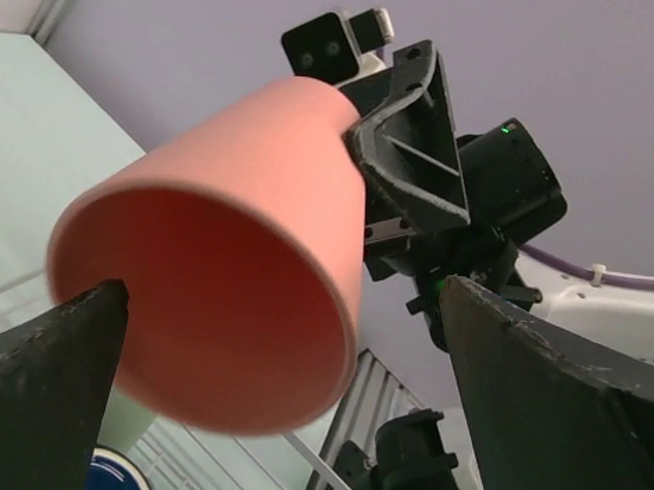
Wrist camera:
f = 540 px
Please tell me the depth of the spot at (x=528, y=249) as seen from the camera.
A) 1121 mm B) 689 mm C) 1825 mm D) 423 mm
D
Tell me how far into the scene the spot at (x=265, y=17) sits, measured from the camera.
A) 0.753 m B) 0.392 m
A
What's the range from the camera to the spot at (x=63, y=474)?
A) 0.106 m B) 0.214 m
A
